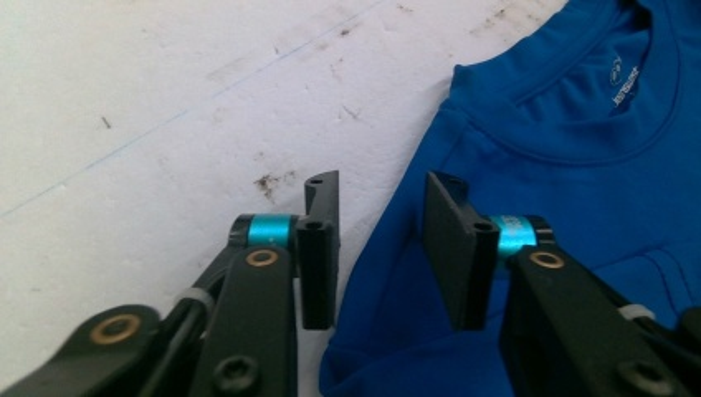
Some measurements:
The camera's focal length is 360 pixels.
I'd like the distance from the camera to point <597, 98>.
A. 0.318 m B. 0.215 m C. 0.098 m D. 0.145 m
D. 0.145 m
Which lies at a shorter distance from the camera: point <475, 315> or point <513, 202>?
A. point <475, 315> B. point <513, 202>
A. point <475, 315>
Point <587, 371> closer than point <624, 131>?
A. Yes B. No
A. Yes
What's the as-the-crow-flies distance from point <624, 131> to point <475, 315>?
A. 0.113 m B. 0.055 m C. 0.232 m D. 0.027 m
A. 0.113 m
What's the straight distance from point <597, 98> over to point <587, 371>?
A. 0.055 m B. 0.214 m C. 0.087 m D. 0.136 m
D. 0.136 m
